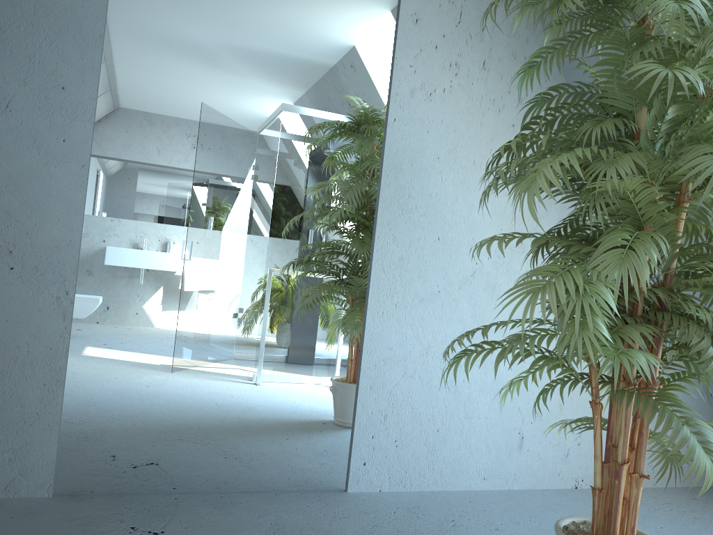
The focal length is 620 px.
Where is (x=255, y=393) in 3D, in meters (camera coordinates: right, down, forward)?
(-0.39, 0.49, 2.40)

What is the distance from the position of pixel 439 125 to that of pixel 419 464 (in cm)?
144

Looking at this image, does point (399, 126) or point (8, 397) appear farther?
point (399, 126)

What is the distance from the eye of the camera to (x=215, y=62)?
2.32 meters

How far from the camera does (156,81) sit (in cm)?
225

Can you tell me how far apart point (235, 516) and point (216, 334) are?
0.65 m

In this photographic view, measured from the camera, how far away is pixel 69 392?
2185 mm

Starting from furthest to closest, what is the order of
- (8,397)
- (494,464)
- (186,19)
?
(494,464), (186,19), (8,397)

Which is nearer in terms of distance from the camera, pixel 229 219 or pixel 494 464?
pixel 229 219

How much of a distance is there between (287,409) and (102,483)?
71cm

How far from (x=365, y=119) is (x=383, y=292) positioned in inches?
28.0

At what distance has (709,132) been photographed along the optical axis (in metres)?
1.34

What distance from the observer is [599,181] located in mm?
1417

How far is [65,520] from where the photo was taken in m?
1.99

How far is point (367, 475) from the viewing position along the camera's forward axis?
255 centimetres

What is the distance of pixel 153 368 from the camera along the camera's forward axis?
2.28m

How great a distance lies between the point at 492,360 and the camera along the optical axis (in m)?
2.73

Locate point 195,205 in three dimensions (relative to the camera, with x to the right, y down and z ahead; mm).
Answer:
(-603, -230, 2310)

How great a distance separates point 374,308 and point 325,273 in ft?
0.83

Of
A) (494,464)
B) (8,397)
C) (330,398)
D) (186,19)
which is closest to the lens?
(8,397)

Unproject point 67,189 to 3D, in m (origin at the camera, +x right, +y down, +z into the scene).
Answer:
(-1.01, -0.27, 2.15)

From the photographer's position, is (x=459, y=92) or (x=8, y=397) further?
(x=459, y=92)

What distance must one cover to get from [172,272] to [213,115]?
0.60 metres
